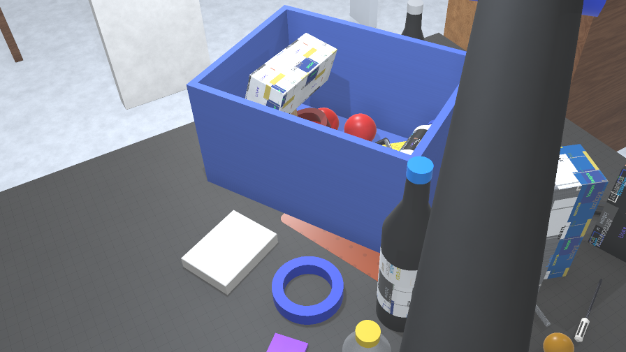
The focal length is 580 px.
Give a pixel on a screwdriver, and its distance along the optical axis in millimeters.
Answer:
(585,320), 842 millimeters

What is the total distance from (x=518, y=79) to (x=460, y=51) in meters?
0.70

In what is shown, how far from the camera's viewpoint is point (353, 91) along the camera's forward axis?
1154 mm

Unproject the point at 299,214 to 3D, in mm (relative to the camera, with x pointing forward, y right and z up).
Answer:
(1005, -24, -66)

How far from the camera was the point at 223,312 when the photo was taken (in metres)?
0.88

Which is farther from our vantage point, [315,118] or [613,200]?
[315,118]

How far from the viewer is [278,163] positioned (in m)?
0.95

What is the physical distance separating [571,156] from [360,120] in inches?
16.20

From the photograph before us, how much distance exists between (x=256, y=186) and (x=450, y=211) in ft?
2.41

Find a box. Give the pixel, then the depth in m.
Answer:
(292, 75), 0.968 m

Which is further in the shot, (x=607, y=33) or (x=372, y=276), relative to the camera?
(x=607, y=33)

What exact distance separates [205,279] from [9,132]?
2141 millimetres

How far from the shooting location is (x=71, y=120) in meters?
2.69

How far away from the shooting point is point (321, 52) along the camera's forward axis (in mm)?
1036

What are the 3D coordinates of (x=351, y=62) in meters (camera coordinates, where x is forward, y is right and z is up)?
(1.111, 0.073, 0.218)

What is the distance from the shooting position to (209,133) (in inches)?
38.99

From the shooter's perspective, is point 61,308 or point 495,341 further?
point 61,308

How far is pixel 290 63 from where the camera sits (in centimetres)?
99.0

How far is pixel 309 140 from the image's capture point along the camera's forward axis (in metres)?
0.87
